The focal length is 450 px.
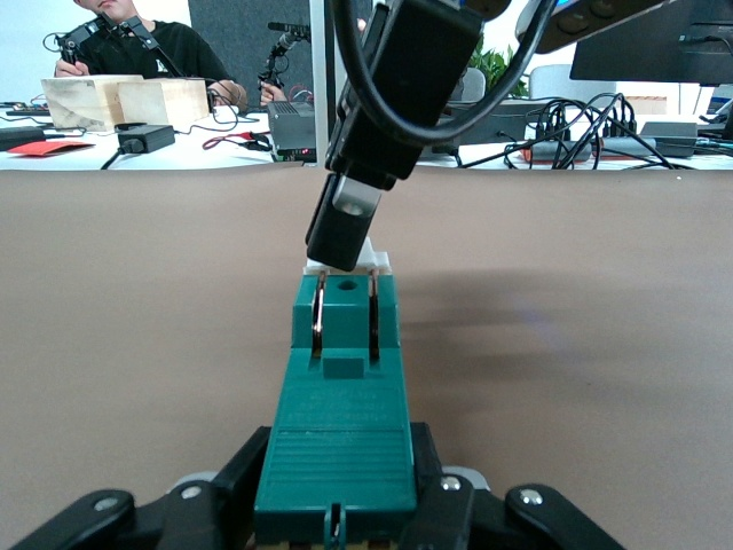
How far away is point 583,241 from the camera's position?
1.158 ft

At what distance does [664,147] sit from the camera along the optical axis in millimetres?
699

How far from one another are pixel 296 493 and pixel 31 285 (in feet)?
0.86

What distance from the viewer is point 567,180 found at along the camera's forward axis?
0.53 metres

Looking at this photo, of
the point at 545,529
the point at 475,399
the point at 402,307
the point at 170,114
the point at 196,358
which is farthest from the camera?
the point at 170,114

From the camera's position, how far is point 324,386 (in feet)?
0.49

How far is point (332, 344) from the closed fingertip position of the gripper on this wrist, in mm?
38

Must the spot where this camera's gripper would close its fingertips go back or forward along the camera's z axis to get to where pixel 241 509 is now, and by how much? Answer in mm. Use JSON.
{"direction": "back", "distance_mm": 42}

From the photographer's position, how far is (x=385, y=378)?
152 millimetres

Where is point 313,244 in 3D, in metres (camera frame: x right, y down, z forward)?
(-0.022, -0.014, 0.174)

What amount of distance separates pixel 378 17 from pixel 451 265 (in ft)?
0.59

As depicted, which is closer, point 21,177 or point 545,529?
point 545,529

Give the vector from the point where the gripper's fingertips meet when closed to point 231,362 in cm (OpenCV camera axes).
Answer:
(-5.5, -2.3, 4.6)

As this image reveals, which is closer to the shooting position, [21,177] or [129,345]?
[129,345]

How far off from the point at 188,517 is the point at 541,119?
718 millimetres

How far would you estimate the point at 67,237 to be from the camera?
1.157 feet

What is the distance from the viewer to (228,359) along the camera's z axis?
8.37 inches

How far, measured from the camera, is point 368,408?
0.460ft

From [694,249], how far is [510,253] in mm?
147

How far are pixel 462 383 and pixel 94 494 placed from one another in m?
0.14

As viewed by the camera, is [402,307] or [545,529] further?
[402,307]

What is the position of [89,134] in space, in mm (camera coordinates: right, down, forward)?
(-542, -281, 851)

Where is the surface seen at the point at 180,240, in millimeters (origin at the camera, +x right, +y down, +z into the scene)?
(-151, -32, 351)

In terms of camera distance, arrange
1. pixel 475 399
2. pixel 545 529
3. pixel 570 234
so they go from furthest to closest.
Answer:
pixel 570 234 → pixel 475 399 → pixel 545 529

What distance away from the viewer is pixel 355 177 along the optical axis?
161mm

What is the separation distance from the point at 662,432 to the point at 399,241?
219 mm

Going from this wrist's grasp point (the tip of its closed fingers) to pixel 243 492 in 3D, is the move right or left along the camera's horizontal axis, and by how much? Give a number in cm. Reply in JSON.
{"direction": "left", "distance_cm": 2.5}
